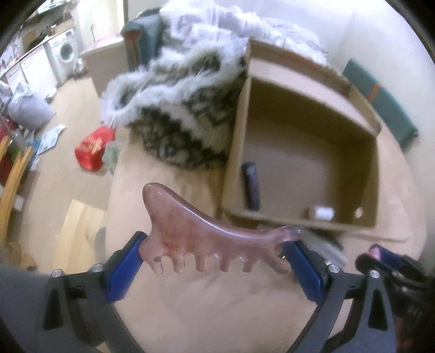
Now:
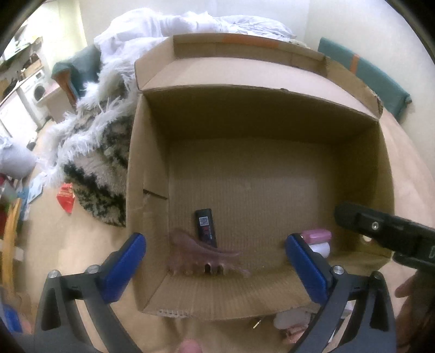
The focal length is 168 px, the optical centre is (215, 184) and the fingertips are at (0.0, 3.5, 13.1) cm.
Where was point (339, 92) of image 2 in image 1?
[354, 112]
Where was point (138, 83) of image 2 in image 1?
[248, 70]
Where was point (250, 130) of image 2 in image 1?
[294, 121]
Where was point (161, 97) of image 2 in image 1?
[257, 84]
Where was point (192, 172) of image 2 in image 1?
[254, 140]
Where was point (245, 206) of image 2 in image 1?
[281, 173]
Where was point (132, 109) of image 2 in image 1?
[222, 82]
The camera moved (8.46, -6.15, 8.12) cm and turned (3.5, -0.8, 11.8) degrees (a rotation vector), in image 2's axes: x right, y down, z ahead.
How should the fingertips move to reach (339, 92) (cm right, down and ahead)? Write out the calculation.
Same point in image 1: (354, 112)
Lens distortion: too large to triangulate
Depth by eye ≈ 16.1 cm
Right of the camera ≈ 17.4 cm
Down from the camera ≈ -13.0 cm
Offset = (right, down, depth) − fingertips = (17.4, -13.0, 16.1) − (0.0, 3.5, 13.1) = (17.4, -16.5, 3.0) cm
Would closing now pinch that exact spot? no
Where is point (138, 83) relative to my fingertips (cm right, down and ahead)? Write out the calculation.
Same point in image 1: (248, 70)
Lens distortion: too large to triangulate
Depth by eye ≈ 11.4 cm
Right of the camera ≈ -6.7 cm
Down from the camera ≈ -8.8 cm
Offset = (right, down, depth) − fingertips = (-6.7, -8.8, 11.4) − (0.0, 3.5, 13.1) = (-6.7, -12.3, -1.7) cm
Would closing now pinch that exact spot? no
